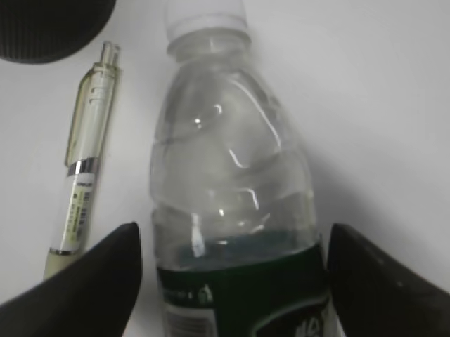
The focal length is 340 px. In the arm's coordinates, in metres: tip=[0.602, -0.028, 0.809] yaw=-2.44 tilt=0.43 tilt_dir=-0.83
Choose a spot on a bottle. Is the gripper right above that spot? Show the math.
Bottle: at (238, 247)
Going straight down, the gripper lands at: (233, 258)
Offset right in the image ≈ 0.002 m
Offset up in the image ≈ 0.007 m
Image right, in the arm's axes = (cos(yaw), sin(yaw)) = (cos(-2.44), sin(-2.44)) = (-0.764, -0.645)
Image up, in the arm's axes = (-sin(yaw), cos(yaw)) = (0.645, -0.764)
Move = offset right × image right + offset up × image up = 0.002 × (-0.764, -0.645) + 0.007 × (0.645, -0.764) = (0.003, -0.007) m
Goal = tip + move = (0.602, -0.028) + (0.003, -0.007) = (0.605, -0.035) m
Length of the move = √(0.003² + (-0.007)²) = 0.008 m
Lined up (within 0.02 m)? 0.008 < 0.02, so yes
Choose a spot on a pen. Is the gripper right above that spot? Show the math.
Pen: at (97, 86)
Going straight down, the gripper lands at: (233, 258)
Offset right in the image ≈ -0.060 m
Offset up in the image ≈ 0.067 m
Image right, in the arm's axes = (cos(yaw), sin(yaw)) = (cos(-2.44), sin(-2.44)) = (-0.764, -0.645)
Image up, in the arm's axes = (-sin(yaw), cos(yaw)) = (0.645, -0.764)
Move = offset right × image right + offset up × image up = -0.060 × (-0.764, -0.645) + 0.067 × (0.645, -0.764) = (0.089, -0.012) m
Goal = tip + move = (0.602, -0.028) + (0.089, -0.012) = (0.691, -0.040) m
Length of the move = √(0.089² + (-0.012)²) = 0.090 m
Lined up (within 0.02 m)? 0.090 ≥ 0.02, so no
